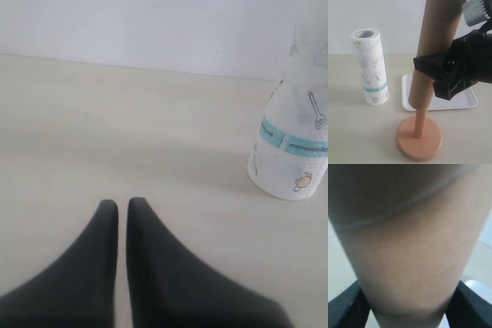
### Would you say the roll at (298, 150) is left or right of the gripper?
Right

### How far is it, along the gripper's heading, from the fingertips to the roll at (298, 150)?
~22.8 cm

